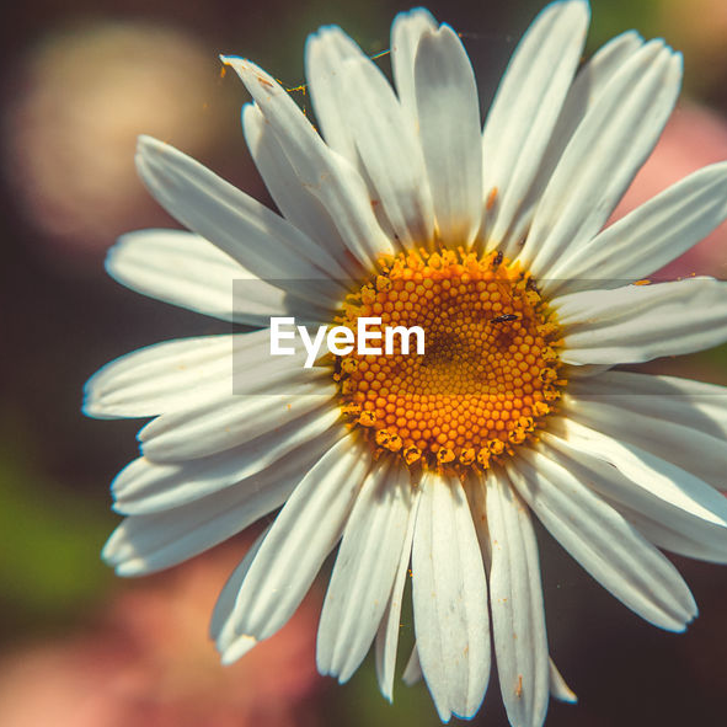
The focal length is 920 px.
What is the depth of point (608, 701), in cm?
9.8
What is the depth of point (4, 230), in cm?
9.9
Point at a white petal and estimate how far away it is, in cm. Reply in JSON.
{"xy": [517, 608], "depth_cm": 6.5}
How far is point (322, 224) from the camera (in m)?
0.064
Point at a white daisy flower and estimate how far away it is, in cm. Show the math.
Position in the image: (477, 368)
Edge pixels: (320, 664), (584, 3)
Span in the image = √((584 - 320)² + (664 - 3)²) = 712 px
Physical span ≈ 5.0 cm
Distance = focal length × physical span / span in the image = 920 × 5.0 / 712 = 6.5 cm
